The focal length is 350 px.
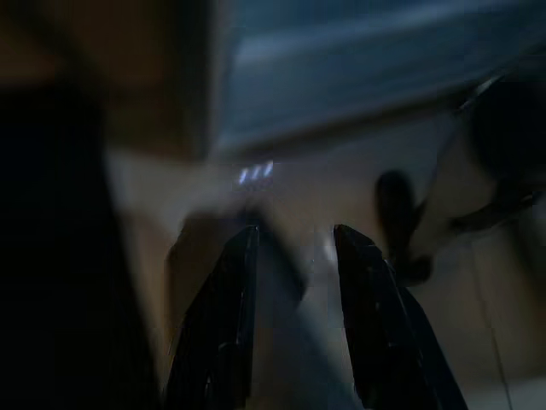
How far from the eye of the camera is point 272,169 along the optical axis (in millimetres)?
599

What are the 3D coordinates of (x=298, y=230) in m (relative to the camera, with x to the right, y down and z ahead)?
(0.037, 0.044, 0.587)

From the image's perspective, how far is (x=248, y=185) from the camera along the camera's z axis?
0.585 meters

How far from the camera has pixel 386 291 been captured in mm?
77

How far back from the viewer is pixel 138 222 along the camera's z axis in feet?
1.803

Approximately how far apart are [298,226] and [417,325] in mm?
517

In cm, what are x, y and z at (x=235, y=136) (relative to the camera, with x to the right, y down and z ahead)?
(-5.9, -9.9, 50.7)

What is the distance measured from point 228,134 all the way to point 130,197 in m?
0.201

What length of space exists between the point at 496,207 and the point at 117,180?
1.703 feet

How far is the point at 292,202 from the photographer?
0.595m

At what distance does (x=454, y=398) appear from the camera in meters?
0.061

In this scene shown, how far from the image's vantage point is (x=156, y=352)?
0.526 metres

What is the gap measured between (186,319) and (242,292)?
14mm

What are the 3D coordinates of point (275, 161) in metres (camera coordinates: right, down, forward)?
(-0.002, -0.073, 0.602)

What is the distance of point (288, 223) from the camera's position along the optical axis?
586 mm

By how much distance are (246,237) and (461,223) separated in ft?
1.092

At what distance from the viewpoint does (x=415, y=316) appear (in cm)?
7.3
